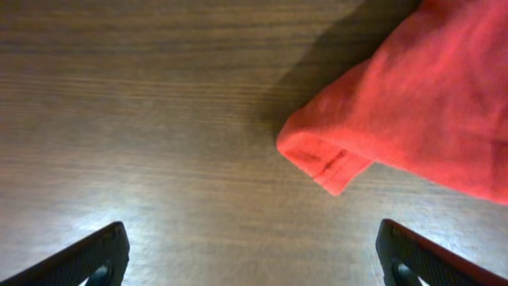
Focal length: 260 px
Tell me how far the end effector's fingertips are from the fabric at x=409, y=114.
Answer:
~9.2 cm
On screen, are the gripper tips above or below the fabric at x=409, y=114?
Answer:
below
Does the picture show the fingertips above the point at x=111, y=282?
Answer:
yes
